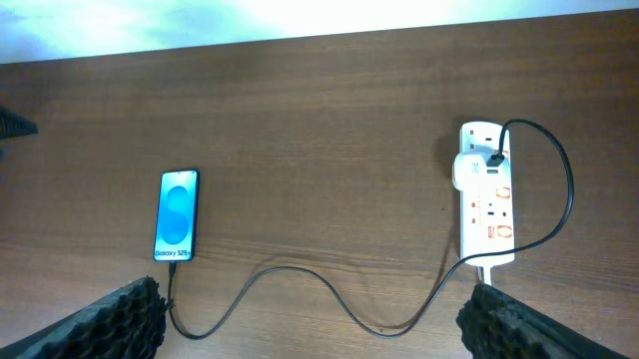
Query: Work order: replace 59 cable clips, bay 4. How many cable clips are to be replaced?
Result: The work order says 59 cable clips are to be replaced.
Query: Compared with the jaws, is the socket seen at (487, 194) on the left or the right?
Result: Right.
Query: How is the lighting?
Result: The scene is evenly lit, with a very bright, washed-out area along the top edge.
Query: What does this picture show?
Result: A phone-like device with a lit blue screen lies on a brown wooden surface, connected by a long black cable to a white power strip, with dark gripper fingers at the bottom edges.
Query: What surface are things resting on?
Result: They are resting on a brown surface with a wood grain.
